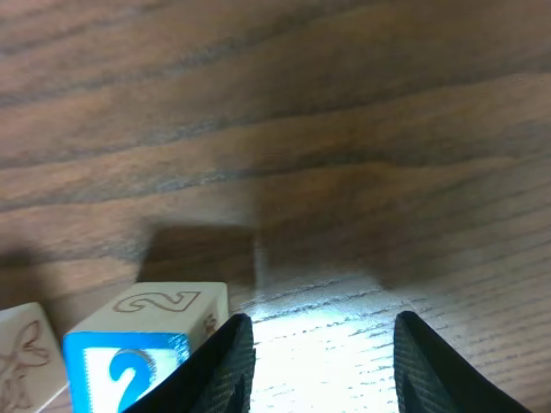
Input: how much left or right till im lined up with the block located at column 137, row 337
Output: From here, 41 mm to the left.
